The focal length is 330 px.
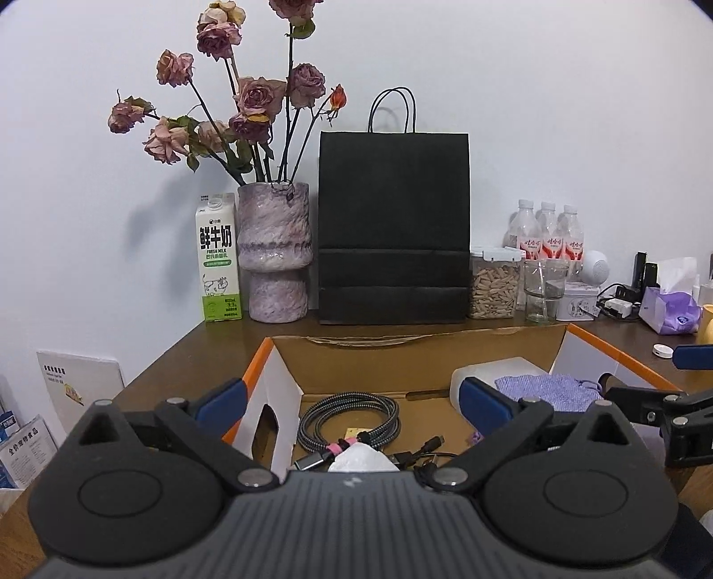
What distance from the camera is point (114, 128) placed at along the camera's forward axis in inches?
15.78

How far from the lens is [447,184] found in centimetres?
51.3

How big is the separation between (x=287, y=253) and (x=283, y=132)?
22.5 centimetres

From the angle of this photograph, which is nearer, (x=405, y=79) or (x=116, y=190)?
(x=405, y=79)

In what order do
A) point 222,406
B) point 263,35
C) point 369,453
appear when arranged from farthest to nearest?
point 263,35 → point 369,453 → point 222,406

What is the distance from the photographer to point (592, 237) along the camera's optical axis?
64.2 centimetres

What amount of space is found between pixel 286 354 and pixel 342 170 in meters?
0.337

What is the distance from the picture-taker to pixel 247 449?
17.7 cm

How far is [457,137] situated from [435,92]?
175 millimetres

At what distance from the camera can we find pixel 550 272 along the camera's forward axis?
576mm

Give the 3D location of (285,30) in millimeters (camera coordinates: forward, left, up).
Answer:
(532, 147, 577)

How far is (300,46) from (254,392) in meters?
0.678

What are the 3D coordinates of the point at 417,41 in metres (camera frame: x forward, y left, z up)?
(0.540, -0.135, 0.544)

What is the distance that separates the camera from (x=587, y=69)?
52.9 cm

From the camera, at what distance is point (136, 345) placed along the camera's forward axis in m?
0.713

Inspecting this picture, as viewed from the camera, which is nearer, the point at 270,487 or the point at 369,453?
the point at 270,487

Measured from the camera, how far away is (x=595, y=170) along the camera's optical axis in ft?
1.970

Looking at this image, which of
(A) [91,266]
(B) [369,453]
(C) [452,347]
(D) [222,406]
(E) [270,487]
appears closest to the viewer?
(E) [270,487]

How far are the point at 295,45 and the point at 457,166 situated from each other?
1.420 feet

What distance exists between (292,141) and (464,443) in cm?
58.3

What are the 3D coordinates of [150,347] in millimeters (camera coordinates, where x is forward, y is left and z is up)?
(713, 508, -122)

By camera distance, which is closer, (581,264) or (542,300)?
(542,300)

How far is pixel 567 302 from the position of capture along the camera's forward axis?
0.544 m
